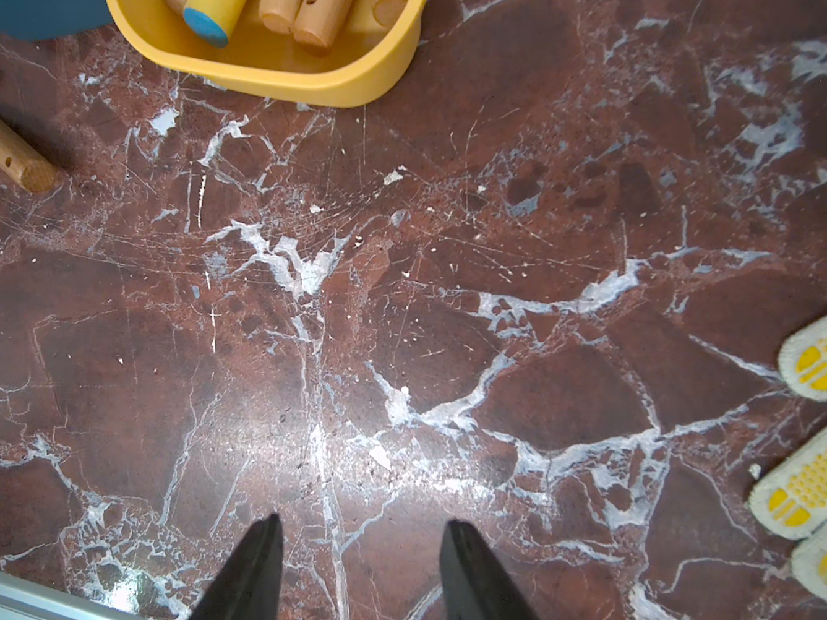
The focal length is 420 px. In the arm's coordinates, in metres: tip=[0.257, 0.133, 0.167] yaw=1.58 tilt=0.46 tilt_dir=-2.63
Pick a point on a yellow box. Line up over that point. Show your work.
Yellow box: at (346, 79)
Where the gripper would land: (423, 371)
Gap right in the picture ≈ -0.030 m
Gap up in the picture ≈ 0.135 m
Picture right, in the arm's axes = (cos(yaw), sin(yaw)) = (cos(1.58), sin(1.58)) = (-0.009, 1.000)
Picture up, in the arm's axes = (-sin(yaw), cos(yaw)) = (-1.000, -0.009)
Move = gap right * picture right + gap up * picture up = -0.030 * (-0.009, 1.000) + 0.135 * (-1.000, -0.009) = (-0.135, -0.031) m
Goal = tip + move = (0.257, 0.133) + (-0.135, -0.031) = (0.122, 0.102) m
Distance to move = sqrt((-0.135)^2 + (-0.031)^2) = 0.139 m
Lined up before moving (within 0.02 m)? 0.139 >= 0.02, so no
